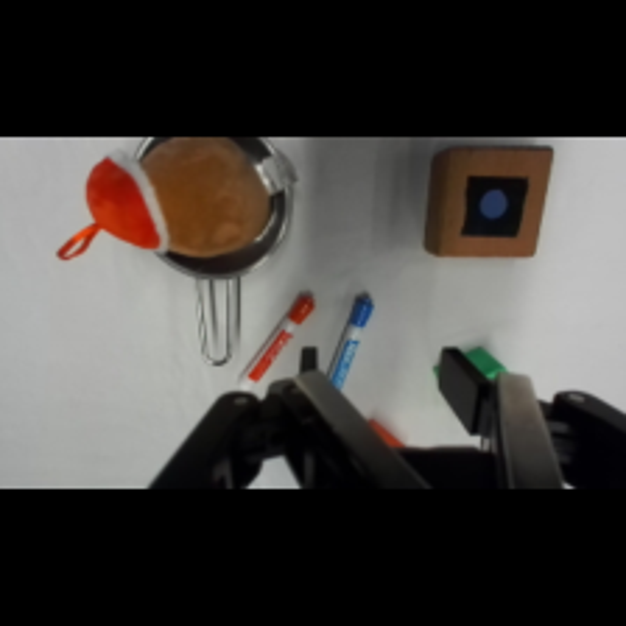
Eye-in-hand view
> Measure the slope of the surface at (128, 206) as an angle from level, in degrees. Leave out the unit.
4
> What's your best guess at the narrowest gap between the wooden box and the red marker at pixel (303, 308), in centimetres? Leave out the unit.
11.6
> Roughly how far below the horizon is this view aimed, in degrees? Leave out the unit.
75
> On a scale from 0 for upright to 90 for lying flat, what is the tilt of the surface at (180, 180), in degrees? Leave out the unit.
72
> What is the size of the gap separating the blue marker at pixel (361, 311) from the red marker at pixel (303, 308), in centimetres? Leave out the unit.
3.7
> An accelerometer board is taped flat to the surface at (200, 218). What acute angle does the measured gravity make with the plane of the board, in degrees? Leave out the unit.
62
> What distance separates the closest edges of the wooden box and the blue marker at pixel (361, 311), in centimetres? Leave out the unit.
7.0
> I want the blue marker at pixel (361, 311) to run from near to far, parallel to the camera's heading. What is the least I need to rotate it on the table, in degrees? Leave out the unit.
13
